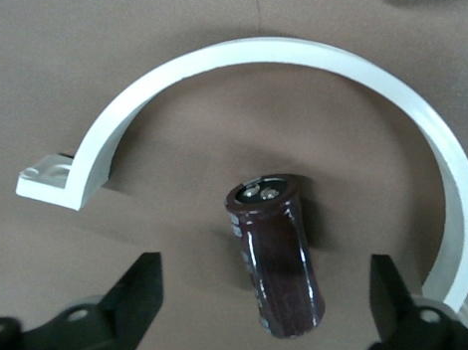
Reaching the white curved clip at pixel [268, 54] means the fingers travel 0.3 centimetres right, 9.1 centimetres up and 3.0 centimetres back.
Aligning the claw with the dark brown electrolytic capacitor at pixel [278, 253] in the tool frame takes 0.6 centimetres right and 1.8 centimetres up.
